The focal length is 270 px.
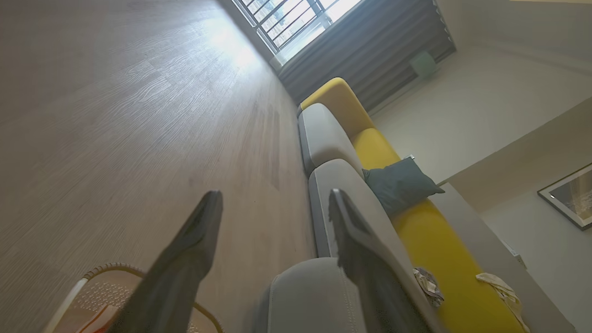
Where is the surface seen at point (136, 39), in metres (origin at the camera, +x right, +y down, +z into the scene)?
(-0.691, -0.550, 1.121)

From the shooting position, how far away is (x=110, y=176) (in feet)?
2.175

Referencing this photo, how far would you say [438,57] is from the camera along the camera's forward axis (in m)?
3.437

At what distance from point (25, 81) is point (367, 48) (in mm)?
3370

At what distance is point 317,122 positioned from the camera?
8.098ft

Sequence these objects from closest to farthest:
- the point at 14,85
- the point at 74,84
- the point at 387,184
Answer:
the point at 14,85
the point at 74,84
the point at 387,184

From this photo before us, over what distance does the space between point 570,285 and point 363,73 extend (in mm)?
2803

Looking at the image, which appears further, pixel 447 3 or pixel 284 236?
pixel 447 3

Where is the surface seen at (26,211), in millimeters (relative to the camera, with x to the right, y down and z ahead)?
(-507, 86, 470)

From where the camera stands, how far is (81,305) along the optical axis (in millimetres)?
431

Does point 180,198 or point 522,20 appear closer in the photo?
point 180,198

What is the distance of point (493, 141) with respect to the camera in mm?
2222

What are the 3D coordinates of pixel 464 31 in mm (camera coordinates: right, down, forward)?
(2013, -1619, 3265)

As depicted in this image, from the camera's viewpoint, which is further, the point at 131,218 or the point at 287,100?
the point at 287,100

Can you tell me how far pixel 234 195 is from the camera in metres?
1.093

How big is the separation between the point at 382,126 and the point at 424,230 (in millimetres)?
1859

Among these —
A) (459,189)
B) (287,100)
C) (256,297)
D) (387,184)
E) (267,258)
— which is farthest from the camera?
(287,100)

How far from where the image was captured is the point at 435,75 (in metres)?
3.362

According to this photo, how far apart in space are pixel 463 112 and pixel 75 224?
3.024m

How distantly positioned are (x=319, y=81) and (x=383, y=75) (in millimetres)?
827

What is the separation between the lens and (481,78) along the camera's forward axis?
110.74 inches

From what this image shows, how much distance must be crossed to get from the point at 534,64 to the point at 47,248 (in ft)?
11.530

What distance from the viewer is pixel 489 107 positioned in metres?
2.498
